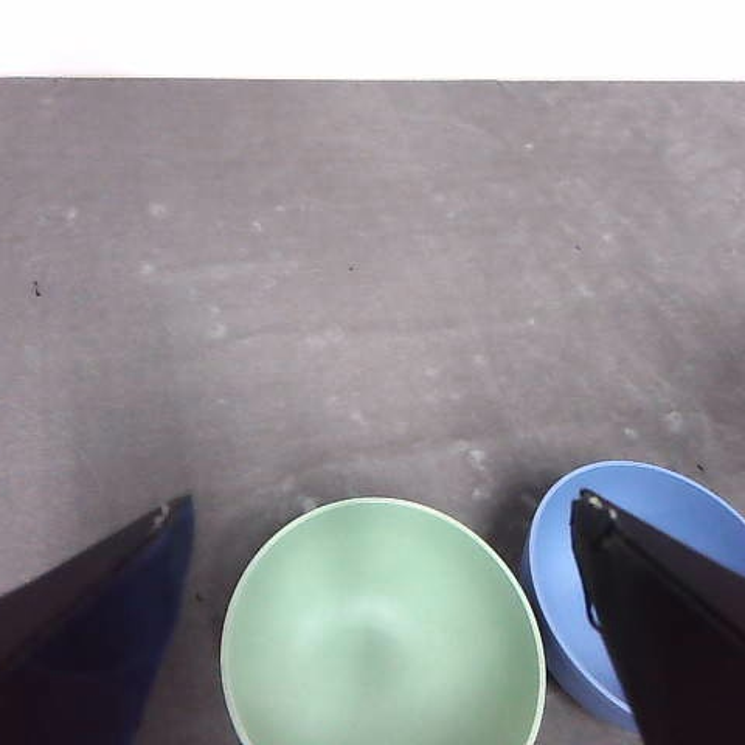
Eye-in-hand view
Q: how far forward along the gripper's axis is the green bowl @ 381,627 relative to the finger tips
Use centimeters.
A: 20 cm
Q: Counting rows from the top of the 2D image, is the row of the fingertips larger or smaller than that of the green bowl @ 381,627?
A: smaller
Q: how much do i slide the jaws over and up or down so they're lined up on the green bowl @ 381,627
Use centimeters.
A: left 0 cm; down 20 cm
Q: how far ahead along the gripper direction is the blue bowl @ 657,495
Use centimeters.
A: 26 cm
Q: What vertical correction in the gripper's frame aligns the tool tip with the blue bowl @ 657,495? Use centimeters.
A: down 15 cm
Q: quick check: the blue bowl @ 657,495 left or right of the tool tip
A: right
